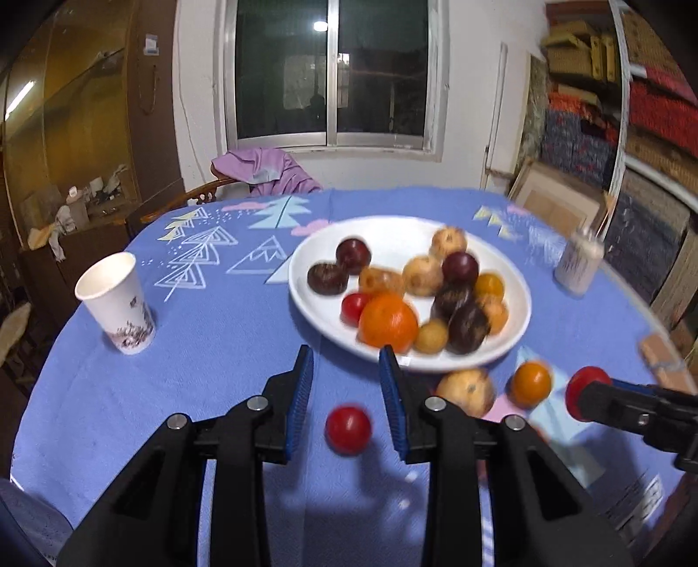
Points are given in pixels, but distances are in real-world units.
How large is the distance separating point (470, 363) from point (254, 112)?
152.4 cm

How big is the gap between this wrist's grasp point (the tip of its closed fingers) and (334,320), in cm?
11.2

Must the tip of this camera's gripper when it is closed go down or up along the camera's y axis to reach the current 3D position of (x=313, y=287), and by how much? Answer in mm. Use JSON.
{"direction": "up", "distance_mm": 35}

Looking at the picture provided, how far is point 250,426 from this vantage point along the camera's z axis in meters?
0.070

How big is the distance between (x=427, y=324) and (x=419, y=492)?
129mm

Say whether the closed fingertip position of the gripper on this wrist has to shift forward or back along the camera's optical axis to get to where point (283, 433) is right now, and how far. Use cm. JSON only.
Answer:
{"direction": "back", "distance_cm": 5.9}

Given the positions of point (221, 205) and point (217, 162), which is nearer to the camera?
point (221, 205)

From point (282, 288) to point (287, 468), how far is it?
193mm

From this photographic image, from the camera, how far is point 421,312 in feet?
0.845

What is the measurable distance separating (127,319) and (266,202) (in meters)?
0.379

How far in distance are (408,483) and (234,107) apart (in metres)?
1.586

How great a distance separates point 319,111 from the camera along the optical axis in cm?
119.7

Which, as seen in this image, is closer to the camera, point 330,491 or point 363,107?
point 330,491

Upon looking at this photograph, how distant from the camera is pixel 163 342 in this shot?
0.223 meters

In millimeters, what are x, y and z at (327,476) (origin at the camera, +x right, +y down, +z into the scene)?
(-11, 121, 141)

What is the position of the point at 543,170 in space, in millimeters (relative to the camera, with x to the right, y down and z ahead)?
(1082, -638, 1061)

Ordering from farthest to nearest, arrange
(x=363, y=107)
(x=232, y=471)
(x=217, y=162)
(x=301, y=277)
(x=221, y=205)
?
1. (x=363, y=107)
2. (x=217, y=162)
3. (x=221, y=205)
4. (x=301, y=277)
5. (x=232, y=471)

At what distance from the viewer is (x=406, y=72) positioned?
1.079 meters

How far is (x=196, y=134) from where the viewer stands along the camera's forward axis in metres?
1.042

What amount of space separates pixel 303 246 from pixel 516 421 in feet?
0.885

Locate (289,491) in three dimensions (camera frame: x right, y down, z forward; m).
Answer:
(-0.035, 0.128, 0.131)

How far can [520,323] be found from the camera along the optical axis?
208 mm

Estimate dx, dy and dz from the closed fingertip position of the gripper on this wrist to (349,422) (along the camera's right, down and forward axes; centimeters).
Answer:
(0.3, 4.6, 1.5)

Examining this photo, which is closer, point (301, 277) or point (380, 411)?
point (380, 411)

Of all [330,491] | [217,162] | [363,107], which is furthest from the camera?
[363,107]

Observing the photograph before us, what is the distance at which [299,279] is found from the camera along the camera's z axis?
0.844 ft

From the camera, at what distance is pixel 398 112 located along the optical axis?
1228 millimetres
